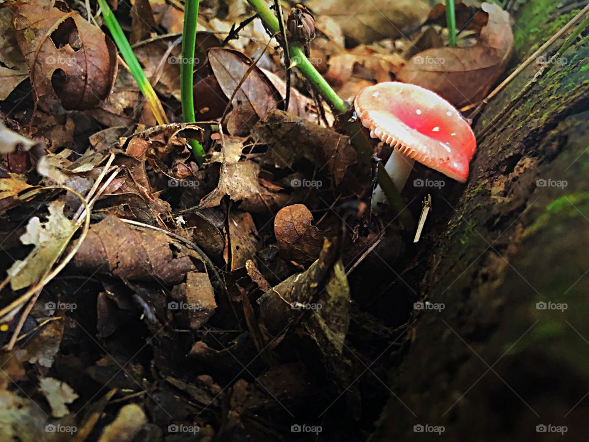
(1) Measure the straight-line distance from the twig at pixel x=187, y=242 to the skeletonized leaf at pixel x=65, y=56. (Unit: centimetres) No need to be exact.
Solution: 10
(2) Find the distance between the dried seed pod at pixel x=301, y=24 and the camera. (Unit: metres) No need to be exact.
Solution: 0.20
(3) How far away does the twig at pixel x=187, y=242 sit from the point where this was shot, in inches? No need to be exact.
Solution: 8
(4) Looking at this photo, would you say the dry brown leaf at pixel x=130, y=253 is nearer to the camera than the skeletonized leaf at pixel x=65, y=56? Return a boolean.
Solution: true
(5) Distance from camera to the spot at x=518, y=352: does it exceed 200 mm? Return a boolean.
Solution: false
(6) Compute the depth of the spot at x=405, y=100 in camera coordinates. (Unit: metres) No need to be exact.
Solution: 0.24
